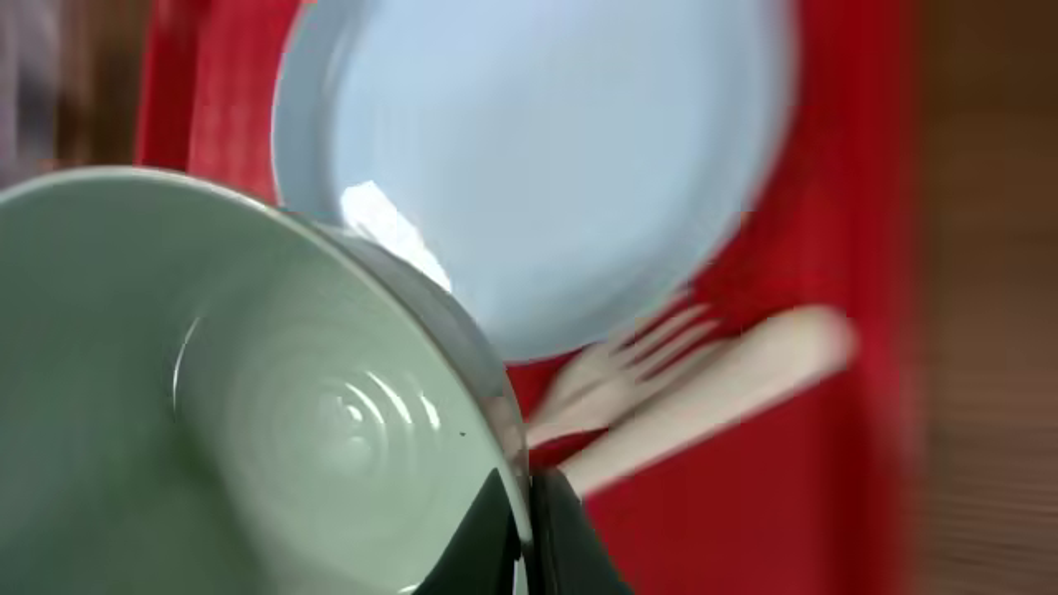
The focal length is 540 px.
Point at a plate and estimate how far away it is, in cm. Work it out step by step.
Position in the image: (529, 166)
Edges: (275, 180), (757, 180)
Apparent size = 757 - 275 = 482 px
True size ≈ 16.3 cm
Depth = focal length × true size / apparent size = 540 × 16.3 / 482 = 18.3 cm
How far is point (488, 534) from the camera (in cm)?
6.6
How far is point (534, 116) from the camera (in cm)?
18.3
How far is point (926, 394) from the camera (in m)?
0.15
